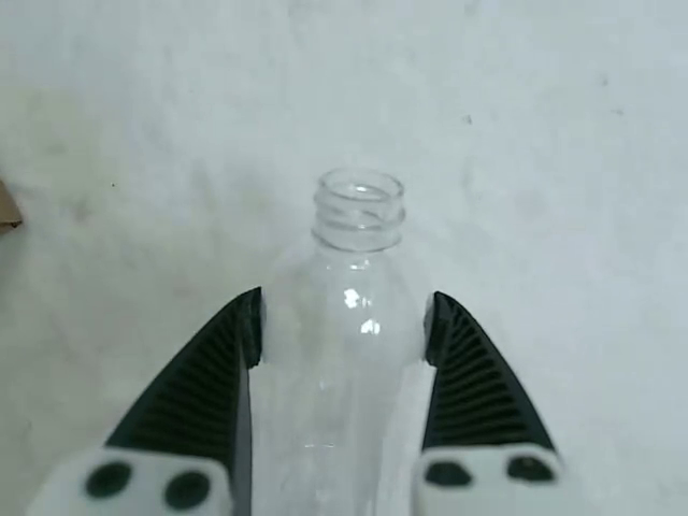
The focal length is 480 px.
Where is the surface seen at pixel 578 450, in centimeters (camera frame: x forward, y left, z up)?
(18.6, -8.7, -7.4)

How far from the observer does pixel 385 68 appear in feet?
0.589

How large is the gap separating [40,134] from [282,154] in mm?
96

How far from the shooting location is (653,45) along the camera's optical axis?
0.173 metres

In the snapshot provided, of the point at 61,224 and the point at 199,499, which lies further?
the point at 61,224

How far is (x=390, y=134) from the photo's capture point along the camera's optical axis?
0.181 m

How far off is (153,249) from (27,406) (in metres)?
0.086

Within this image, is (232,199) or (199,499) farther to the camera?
(232,199)

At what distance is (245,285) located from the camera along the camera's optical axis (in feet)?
0.622

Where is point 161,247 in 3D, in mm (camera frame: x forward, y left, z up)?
(191, 75, 4)

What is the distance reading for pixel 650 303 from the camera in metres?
0.181

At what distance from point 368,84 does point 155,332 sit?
12.7 centimetres

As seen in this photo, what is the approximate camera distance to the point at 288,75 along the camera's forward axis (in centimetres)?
18.2

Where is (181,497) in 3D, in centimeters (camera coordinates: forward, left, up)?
(7.1, 2.5, -3.5)

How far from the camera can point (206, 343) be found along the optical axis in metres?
0.110

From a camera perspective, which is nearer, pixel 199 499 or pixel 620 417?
pixel 199 499

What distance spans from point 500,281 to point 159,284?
13.2cm

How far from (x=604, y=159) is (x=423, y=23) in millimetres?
83

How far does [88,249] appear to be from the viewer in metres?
0.192

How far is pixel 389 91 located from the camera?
0.180 meters

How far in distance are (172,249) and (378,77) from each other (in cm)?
10.3
